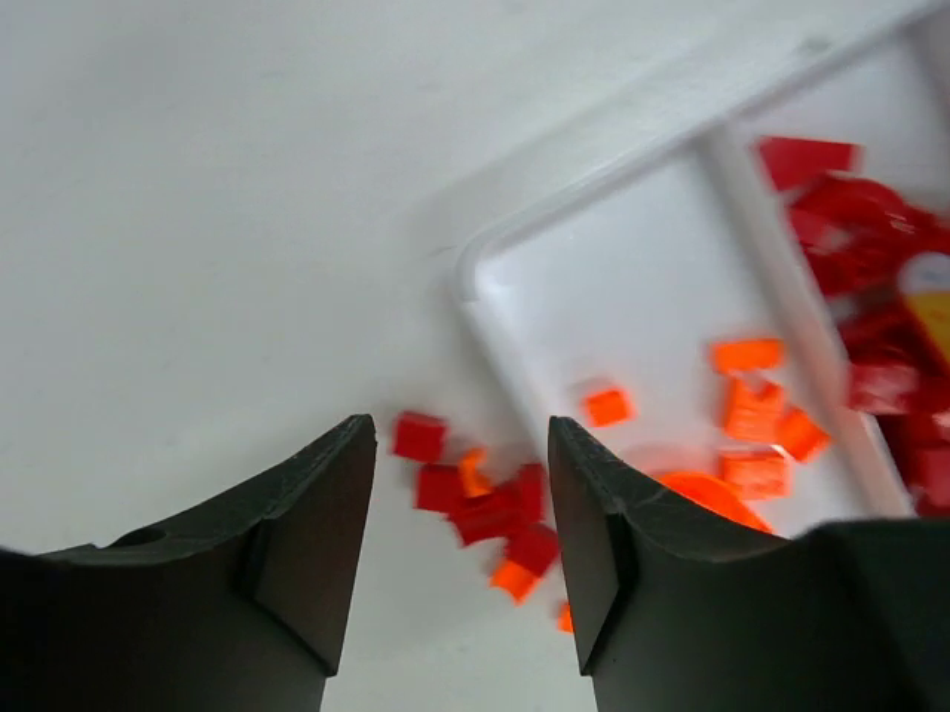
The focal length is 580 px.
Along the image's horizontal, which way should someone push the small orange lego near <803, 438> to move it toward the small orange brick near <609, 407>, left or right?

Left.

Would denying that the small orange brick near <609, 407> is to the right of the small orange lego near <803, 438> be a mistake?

No.

